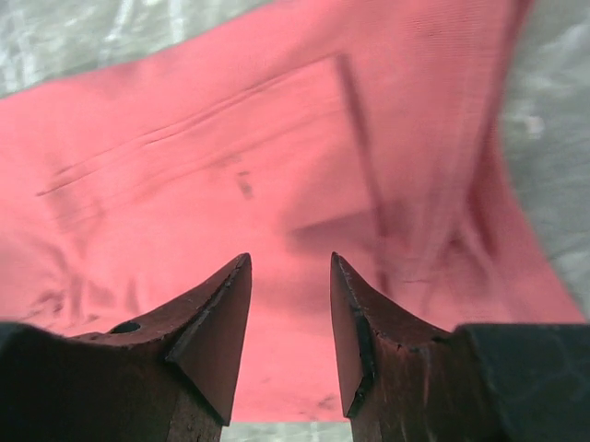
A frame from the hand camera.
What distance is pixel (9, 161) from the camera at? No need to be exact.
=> Roughly 8 inches.
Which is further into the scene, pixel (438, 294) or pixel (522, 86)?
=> Pixel (438, 294) is the more distant one.
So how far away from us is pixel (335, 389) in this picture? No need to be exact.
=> Looks like 8 inches.
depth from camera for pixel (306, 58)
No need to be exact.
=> 6 inches or so.
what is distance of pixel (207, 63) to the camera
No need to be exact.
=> Roughly 7 inches from the viewpoint.
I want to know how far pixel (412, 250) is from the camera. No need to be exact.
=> I'd estimate 6 inches.
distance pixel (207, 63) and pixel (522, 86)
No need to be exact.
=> It's about 5 inches.
